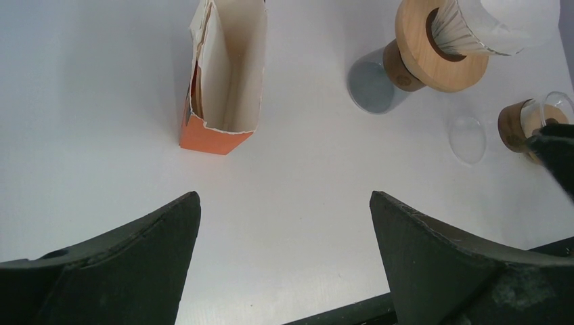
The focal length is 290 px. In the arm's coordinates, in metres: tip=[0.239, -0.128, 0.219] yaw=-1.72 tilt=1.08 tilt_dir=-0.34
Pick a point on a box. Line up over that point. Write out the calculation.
Box: at (228, 28)
Where the gripper would land: (228, 207)
Gap right in the picture ≈ -0.014 m
Gap up in the picture ≈ 0.198 m
Picture right, in the arm's axes = (cos(yaw), sin(yaw)) = (cos(-1.72), sin(-1.72)) = (-0.149, -0.989)
Picture up, in the arm's axes = (-sin(yaw), cos(yaw)) = (0.989, -0.149)
Move = gap right × picture right + gap up × picture up = -0.014 × (-0.149, -0.989) + 0.198 × (0.989, -0.149) = (0.198, -0.016) m
New position = tip + move = (0.239, -0.128) + (0.198, -0.016) = (0.437, -0.144) m
Length of the move = √(0.198² + (-0.016)²) = 0.199 m
Already lined up (within 0.02 m)? 0.199 ≥ 0.02, so no
